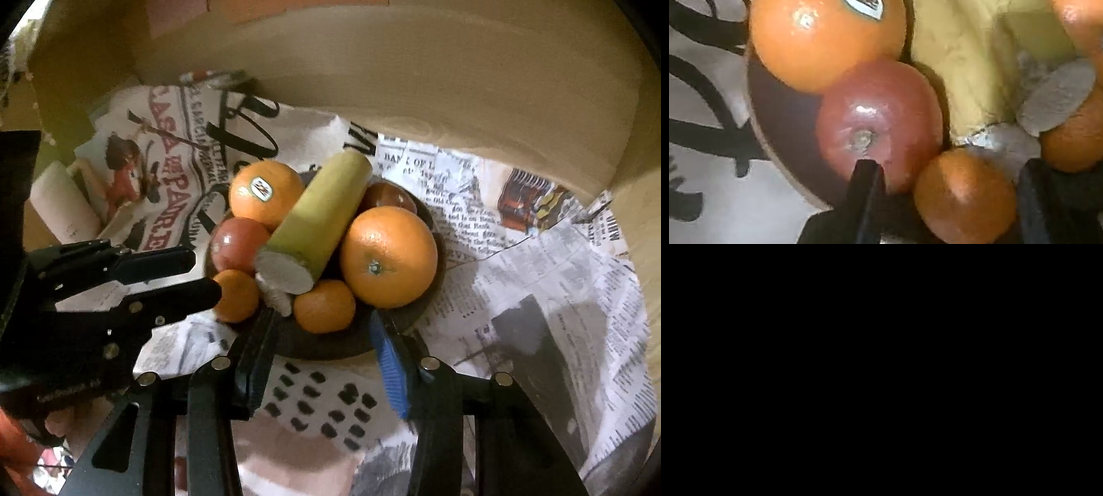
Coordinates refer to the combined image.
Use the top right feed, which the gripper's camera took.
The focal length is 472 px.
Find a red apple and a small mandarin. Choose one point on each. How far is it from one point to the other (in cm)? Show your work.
Red apple: at (877, 130), depth ≈ 15.4 cm
Small mandarin: at (965, 199), depth ≈ 14.3 cm
Gap across the image ≈ 3.5 cm
Depth gap = 15.4 - 14.3 = 1.1 cm
Straight-line distance = sqrt(gap across the image^2 + depth gap^2) = sqrt(3.5^2 + 1.1^2) = 3.7 cm
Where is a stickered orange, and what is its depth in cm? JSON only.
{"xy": [828, 19], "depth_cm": 17.0}
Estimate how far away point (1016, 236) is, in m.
0.157
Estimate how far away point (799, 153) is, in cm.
17.2
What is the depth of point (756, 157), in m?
0.184
